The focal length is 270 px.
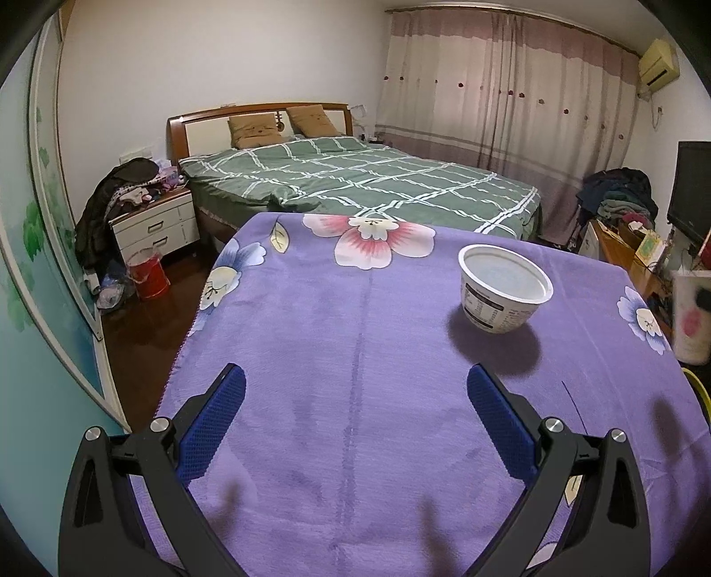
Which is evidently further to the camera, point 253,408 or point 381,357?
point 381,357

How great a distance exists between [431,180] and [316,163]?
74.8 centimetres

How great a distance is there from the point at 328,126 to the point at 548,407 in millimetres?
2648

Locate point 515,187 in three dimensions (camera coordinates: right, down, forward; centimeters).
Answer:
(112.4, -73.2, 154.7)

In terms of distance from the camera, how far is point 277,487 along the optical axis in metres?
0.116

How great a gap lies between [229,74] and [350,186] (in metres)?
1.614

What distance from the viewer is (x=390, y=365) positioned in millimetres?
191

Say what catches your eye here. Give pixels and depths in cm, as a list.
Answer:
- nightstand (155, 224): 132.1 cm
- tabletop (355, 355): 19.7 cm

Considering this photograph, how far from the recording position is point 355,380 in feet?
0.590

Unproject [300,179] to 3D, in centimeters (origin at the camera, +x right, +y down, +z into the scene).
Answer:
(-25.2, -54.1, 121.6)

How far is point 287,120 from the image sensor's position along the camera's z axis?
2022 mm

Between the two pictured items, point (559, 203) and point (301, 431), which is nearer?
point (301, 431)

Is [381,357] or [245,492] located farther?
[381,357]

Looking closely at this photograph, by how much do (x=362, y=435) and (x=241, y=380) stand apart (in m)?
0.082

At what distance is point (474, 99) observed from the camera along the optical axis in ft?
6.989

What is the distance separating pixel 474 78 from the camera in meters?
1.998

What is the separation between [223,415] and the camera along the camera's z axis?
0.284 feet

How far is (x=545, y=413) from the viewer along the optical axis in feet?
0.494
